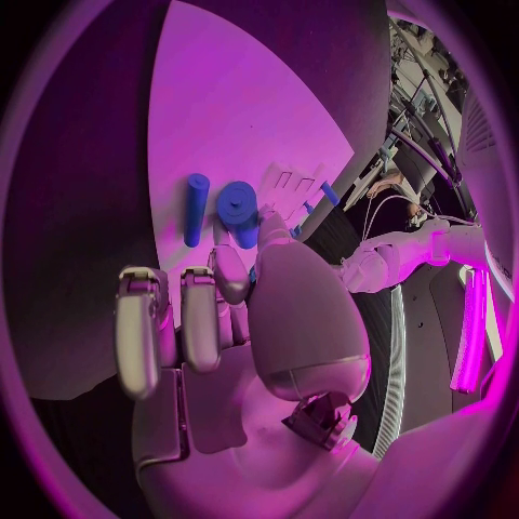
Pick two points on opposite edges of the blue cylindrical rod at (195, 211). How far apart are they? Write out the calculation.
True size ≈ 4.8 cm
Endpoints: (194, 247), (198, 175)
Size in the image = √((198 − 194)² + (247 − 175)²) = 72 px
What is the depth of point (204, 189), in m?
0.081
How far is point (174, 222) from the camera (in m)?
0.102
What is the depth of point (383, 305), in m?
1.802
